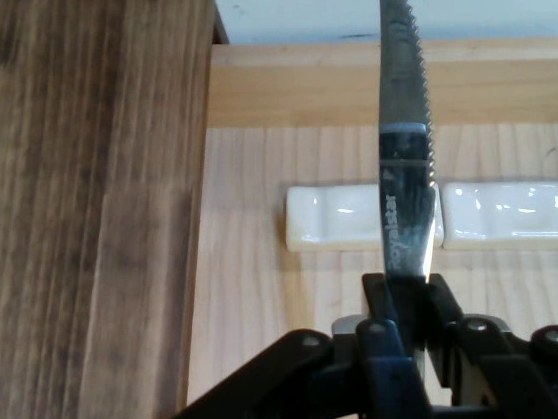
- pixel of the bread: no bread in this image
